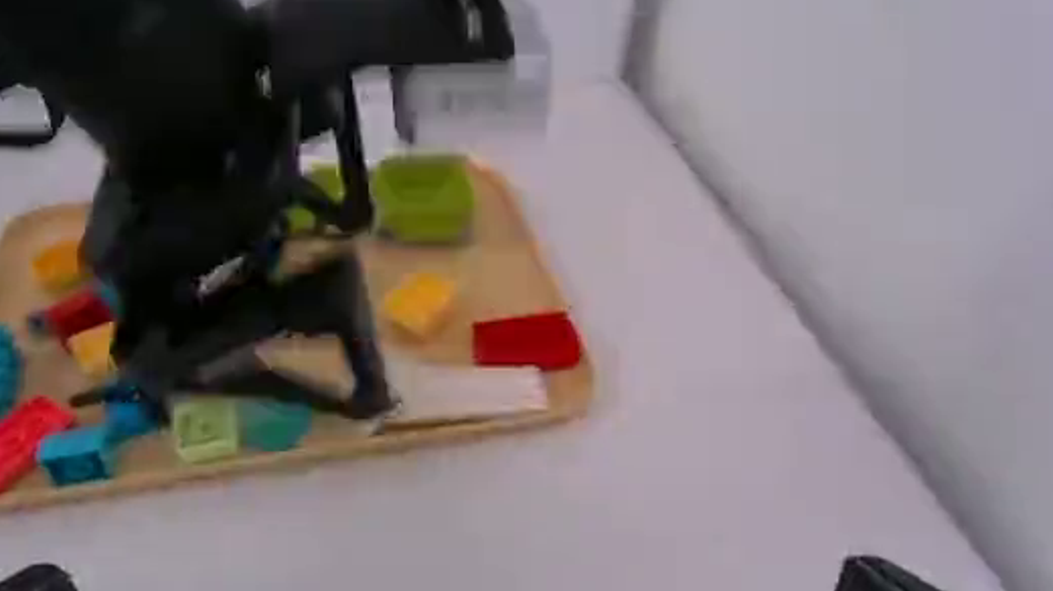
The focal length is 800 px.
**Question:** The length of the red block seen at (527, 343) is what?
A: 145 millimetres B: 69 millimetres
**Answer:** B

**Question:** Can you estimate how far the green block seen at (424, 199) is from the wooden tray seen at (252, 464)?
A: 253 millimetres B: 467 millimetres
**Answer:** A

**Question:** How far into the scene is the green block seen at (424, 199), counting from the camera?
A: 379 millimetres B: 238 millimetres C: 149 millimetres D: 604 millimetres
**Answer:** D

